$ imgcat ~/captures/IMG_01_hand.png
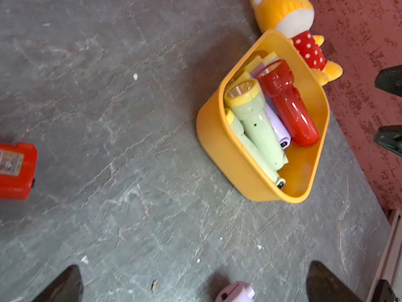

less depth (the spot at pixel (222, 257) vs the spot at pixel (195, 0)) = the spot at pixel (222, 257)
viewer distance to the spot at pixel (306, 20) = 17.7 inches
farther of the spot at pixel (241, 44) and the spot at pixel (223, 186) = the spot at pixel (241, 44)
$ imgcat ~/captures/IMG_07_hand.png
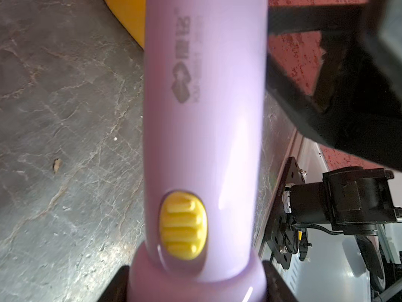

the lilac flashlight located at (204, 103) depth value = 2.4 inches
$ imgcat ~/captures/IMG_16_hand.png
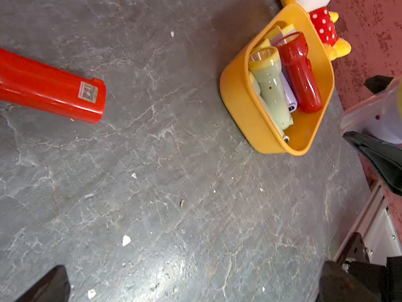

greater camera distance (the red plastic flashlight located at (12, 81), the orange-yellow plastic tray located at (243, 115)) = the orange-yellow plastic tray
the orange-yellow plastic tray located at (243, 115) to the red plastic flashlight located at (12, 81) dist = 10.1 inches
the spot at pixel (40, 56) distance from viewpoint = 8.9 inches
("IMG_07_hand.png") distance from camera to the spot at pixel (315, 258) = 20.8 inches
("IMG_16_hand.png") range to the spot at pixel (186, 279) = 11.4 inches
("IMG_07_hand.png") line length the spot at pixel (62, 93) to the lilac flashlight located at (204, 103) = 6.7 inches
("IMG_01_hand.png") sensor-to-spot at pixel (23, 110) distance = 8.3 inches
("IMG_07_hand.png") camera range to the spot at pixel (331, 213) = 14.5 inches
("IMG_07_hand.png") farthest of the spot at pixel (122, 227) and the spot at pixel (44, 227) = the spot at pixel (122, 227)
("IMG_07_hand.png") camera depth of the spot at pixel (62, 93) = 7.5 inches
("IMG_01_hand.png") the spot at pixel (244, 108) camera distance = 11.8 inches
